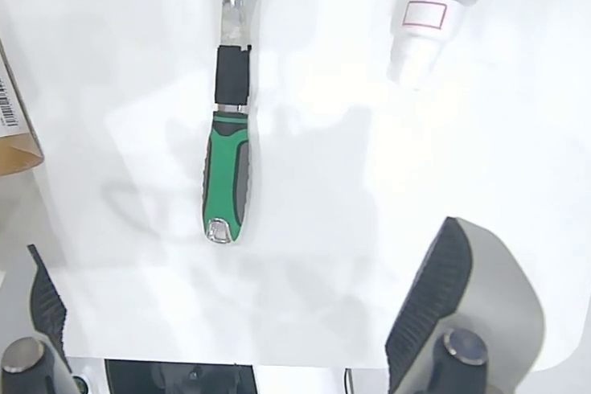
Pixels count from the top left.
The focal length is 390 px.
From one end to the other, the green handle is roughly 8.6 cm.
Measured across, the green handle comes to 2.8 cm.
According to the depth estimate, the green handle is 24.2 cm from the camera.
